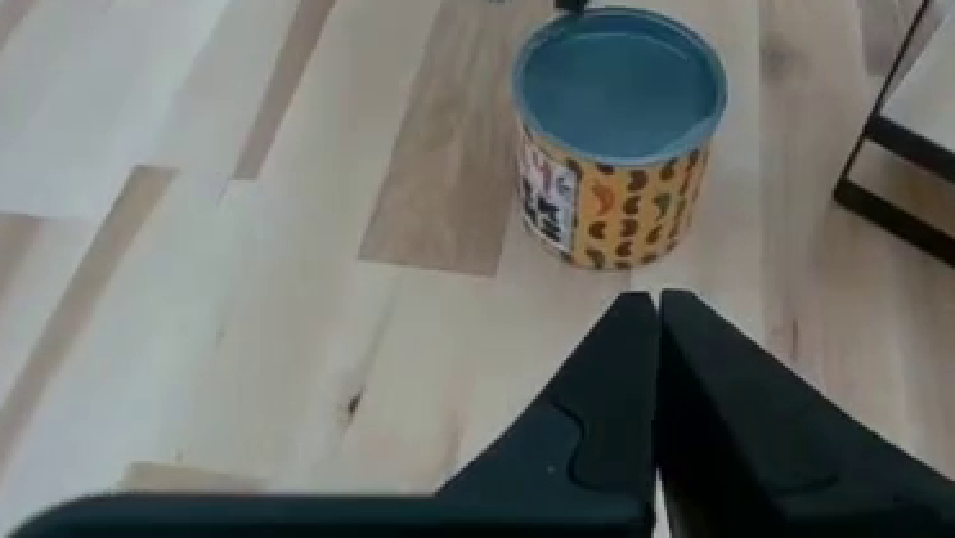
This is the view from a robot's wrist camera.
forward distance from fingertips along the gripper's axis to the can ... 138 mm
